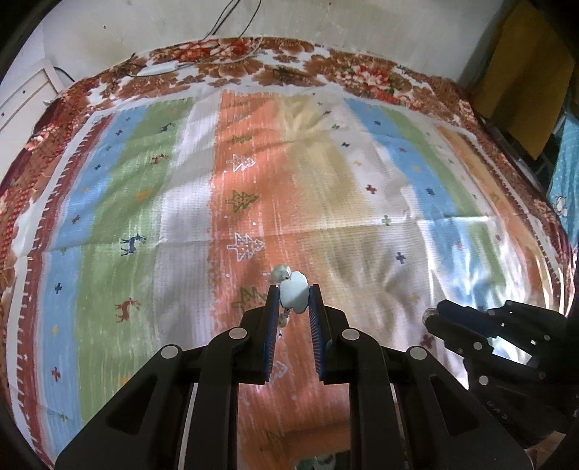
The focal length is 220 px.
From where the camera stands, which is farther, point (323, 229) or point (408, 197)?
point (408, 197)

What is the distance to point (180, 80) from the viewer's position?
46.2 cm

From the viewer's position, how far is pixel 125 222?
0.228 m

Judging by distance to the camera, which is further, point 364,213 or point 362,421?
point 364,213

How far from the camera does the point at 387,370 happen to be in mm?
63

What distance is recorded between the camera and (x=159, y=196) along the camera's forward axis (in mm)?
257

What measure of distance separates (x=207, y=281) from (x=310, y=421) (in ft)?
0.575

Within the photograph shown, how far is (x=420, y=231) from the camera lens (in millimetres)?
293

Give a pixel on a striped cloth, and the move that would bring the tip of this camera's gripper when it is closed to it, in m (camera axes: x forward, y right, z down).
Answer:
(325, 180), offset (0.186, 0.048, -0.120)

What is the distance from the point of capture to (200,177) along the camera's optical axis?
28.4cm

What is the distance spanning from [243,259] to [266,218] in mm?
61

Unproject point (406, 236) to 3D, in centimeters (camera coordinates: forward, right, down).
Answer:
(28.5, 15.9, -0.3)

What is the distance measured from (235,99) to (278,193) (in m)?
0.295

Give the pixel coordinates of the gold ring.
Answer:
(428,314)

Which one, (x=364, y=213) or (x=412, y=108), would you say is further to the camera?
(x=412, y=108)

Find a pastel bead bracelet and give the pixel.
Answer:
[294,291]

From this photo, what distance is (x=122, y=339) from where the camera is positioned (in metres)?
0.160

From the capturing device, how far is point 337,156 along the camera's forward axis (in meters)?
0.351

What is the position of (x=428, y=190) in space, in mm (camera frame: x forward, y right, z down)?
(351, 250, -89)

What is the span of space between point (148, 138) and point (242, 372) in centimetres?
42.5
